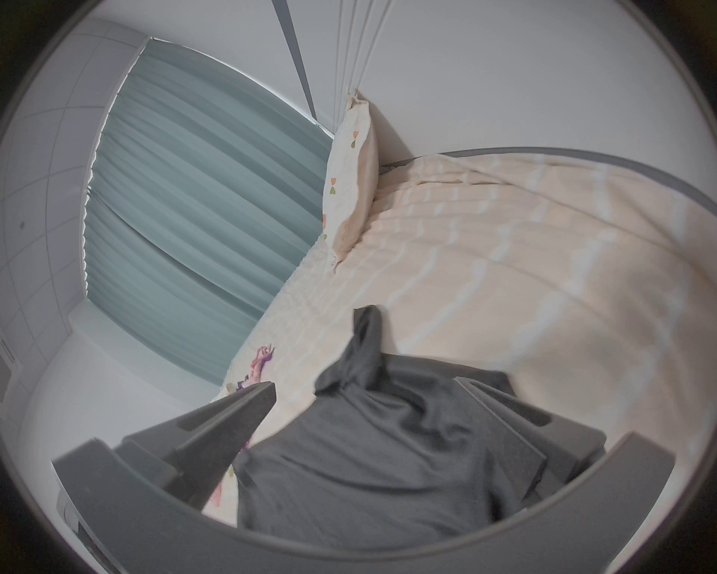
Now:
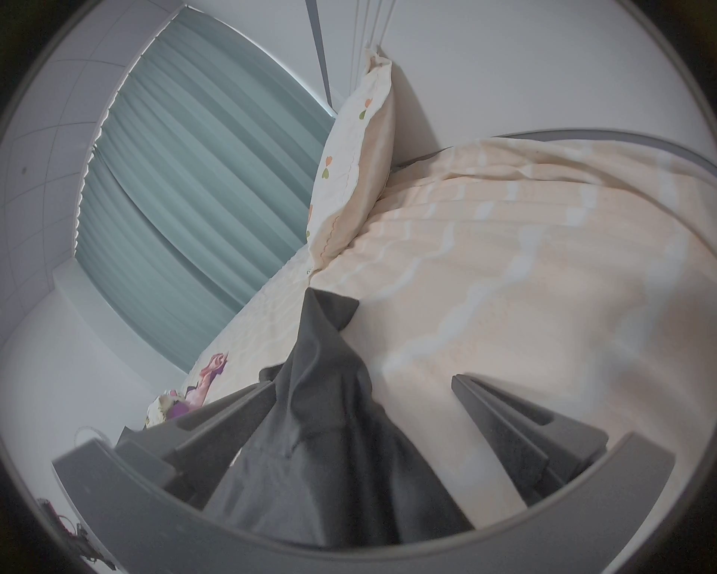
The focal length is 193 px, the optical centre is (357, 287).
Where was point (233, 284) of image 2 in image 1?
[251, 293]
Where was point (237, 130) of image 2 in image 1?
[231, 152]
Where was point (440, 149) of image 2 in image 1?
[414, 157]
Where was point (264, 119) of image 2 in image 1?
[254, 138]
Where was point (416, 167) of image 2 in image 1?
[398, 172]
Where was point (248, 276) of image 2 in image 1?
[264, 283]
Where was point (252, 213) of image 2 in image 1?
[258, 225]
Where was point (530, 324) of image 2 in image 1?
[452, 262]
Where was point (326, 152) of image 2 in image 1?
[330, 174]
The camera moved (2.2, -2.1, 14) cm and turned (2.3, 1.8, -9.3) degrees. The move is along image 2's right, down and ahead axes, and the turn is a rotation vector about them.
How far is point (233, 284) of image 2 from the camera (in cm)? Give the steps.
In image 1: (251, 293)
Lens distortion: too large to triangulate
Depth by eye ≈ 146.6 cm
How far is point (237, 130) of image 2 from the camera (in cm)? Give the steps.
In image 1: (231, 152)
Lens distortion: too large to triangulate
Depth by eye ≈ 92.8 cm
